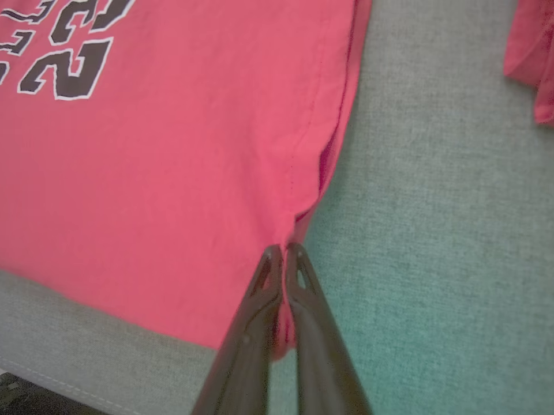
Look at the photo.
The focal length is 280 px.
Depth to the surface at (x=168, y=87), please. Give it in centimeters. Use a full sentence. From the viewpoint of this photo, the surface at (x=168, y=87) is 16.1 cm away.
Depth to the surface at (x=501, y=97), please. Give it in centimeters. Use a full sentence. From the viewpoint of this photo, the surface at (x=501, y=97) is 12.7 cm away.
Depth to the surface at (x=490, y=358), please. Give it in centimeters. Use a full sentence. From the viewpoint of this photo, the surface at (x=490, y=358) is 10.8 cm away.
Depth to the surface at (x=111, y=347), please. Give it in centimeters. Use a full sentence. From the viewpoint of this photo, the surface at (x=111, y=347) is 15.5 cm away.
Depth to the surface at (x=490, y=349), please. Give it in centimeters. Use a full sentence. From the viewpoint of this photo, the surface at (x=490, y=349) is 10.8 cm away.
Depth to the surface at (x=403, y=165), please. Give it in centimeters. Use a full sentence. From the viewpoint of this photo, the surface at (x=403, y=165) is 13.0 cm away.
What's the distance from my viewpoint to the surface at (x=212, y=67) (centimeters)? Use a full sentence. The range from the camera to the surface at (x=212, y=67) is 15.9 cm.
